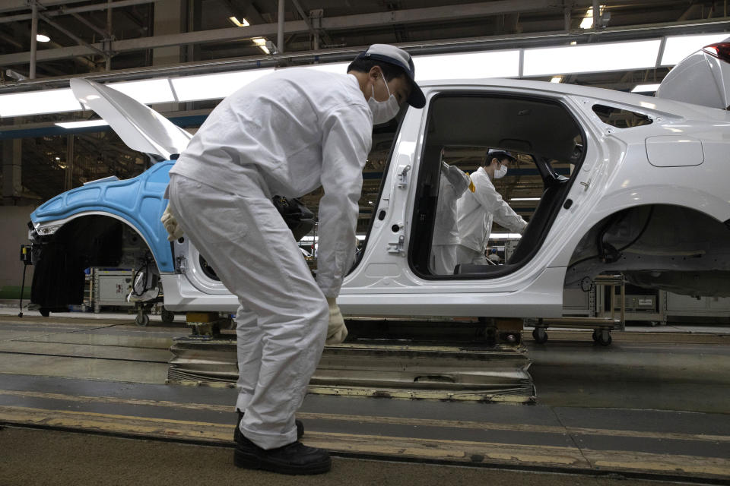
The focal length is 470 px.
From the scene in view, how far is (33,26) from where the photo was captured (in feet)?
20.9

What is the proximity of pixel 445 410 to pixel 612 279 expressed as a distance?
11.7 feet

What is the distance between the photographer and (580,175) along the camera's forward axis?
256 centimetres

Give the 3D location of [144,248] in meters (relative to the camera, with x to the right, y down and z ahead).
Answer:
(-1.93, 0.05, 4.16)

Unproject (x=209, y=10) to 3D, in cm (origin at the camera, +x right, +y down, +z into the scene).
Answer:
(-288, -432, 879)

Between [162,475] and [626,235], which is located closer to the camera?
[162,475]

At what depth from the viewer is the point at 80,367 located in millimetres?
3484

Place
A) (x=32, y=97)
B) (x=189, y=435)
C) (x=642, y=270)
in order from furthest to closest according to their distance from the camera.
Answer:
(x=32, y=97) > (x=642, y=270) > (x=189, y=435)

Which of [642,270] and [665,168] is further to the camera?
[642,270]

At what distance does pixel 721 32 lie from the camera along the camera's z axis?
14.3 ft

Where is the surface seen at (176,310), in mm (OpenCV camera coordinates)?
(-1222, 440, 3064)

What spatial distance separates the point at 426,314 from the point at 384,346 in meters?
0.34

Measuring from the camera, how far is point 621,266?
2.75m

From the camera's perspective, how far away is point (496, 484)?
1472 mm

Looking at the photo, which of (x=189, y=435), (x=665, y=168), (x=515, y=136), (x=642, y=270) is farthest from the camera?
(x=515, y=136)

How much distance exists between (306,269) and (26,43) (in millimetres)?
11797

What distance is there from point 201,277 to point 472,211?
253cm

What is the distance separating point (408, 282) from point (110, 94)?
243 centimetres

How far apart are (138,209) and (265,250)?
6.68ft

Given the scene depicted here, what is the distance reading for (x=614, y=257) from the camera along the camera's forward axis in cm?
266

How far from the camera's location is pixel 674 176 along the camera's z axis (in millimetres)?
2332

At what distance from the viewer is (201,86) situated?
5.81 meters

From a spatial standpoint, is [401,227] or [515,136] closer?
[401,227]
